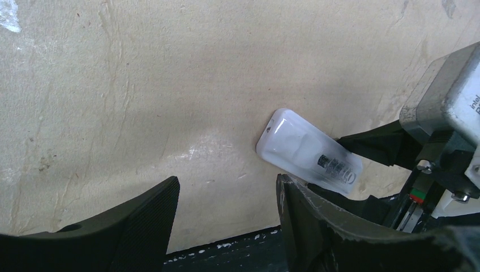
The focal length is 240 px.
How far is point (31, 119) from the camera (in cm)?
14.5
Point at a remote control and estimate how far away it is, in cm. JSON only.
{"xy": [308, 152], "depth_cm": 22.0}
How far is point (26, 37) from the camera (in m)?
0.14
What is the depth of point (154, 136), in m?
0.18
